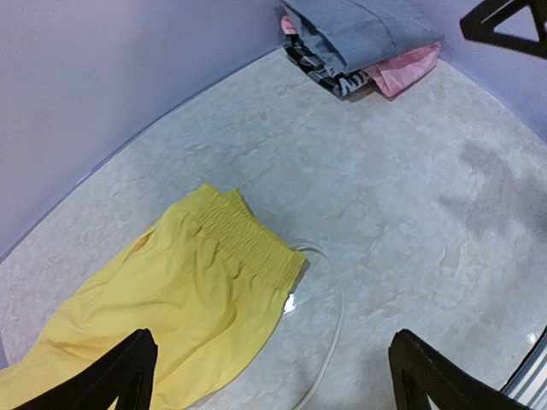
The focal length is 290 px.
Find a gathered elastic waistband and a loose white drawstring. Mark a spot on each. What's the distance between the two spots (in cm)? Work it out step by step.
Gathered elastic waistband: at (248, 243), depth ≈ 34.3 cm
Loose white drawstring: at (340, 317), depth ≈ 33.1 cm
Difference across the image ≈ 14.5 cm
Depth difference = 34.3 − 33.1 = 1.2 cm
Straight-line distance = √(difference across the image² + depth difference²) = √(14.5² + 1.2²) = 14.5 cm
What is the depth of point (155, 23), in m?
0.40
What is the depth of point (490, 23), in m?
0.13
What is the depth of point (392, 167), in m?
0.41
